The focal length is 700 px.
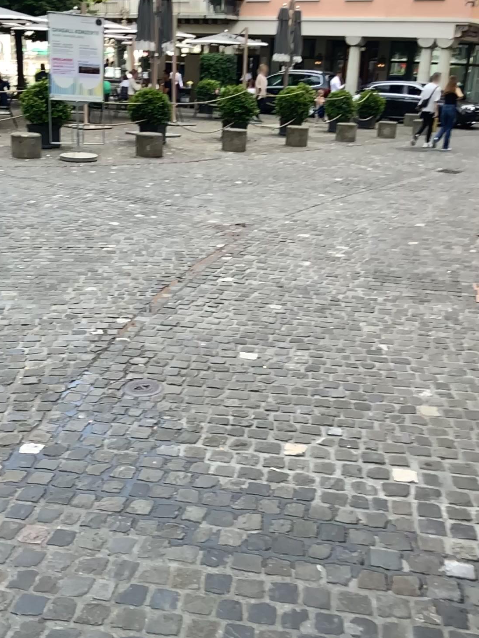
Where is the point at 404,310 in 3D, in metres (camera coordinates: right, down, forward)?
(1.16, -0.06, 4.97)

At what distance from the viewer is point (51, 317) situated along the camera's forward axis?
4.55 meters

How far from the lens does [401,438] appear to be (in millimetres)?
3182

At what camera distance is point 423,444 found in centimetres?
313

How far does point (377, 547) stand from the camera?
7.83ft

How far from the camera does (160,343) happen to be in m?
4.21

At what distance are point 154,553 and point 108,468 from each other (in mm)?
603

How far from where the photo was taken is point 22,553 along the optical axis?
2.25 meters

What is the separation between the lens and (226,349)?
163 inches

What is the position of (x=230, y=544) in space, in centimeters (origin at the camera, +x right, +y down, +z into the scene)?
(-3, 77, 238)

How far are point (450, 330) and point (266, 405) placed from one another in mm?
1782

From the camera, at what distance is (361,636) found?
197 centimetres

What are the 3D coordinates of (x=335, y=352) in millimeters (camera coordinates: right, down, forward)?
(568, 204, 4177)

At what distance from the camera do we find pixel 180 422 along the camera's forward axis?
128 inches
